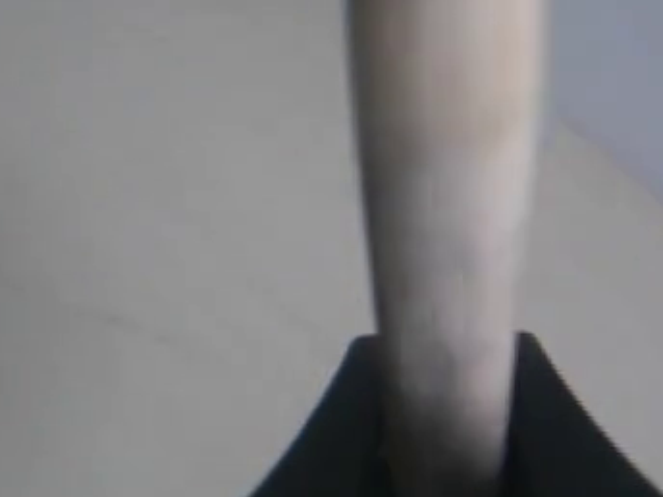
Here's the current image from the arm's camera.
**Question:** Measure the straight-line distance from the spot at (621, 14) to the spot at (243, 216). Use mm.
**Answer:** 266

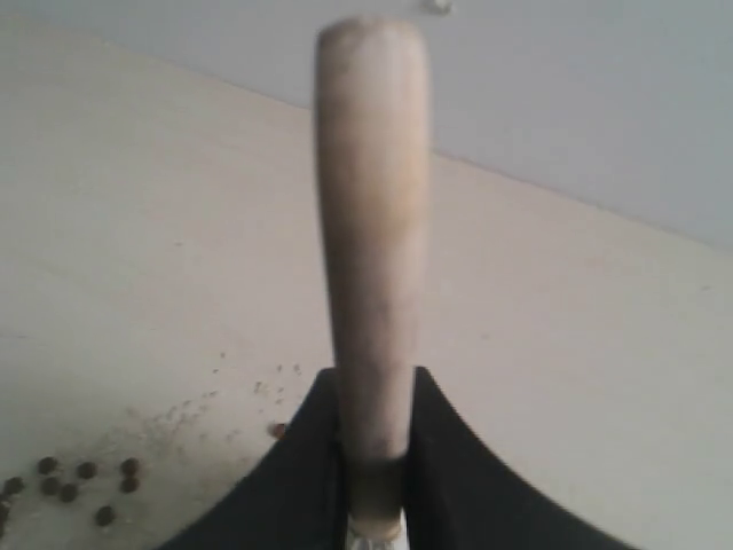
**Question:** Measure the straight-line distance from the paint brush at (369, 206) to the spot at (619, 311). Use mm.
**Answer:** 417

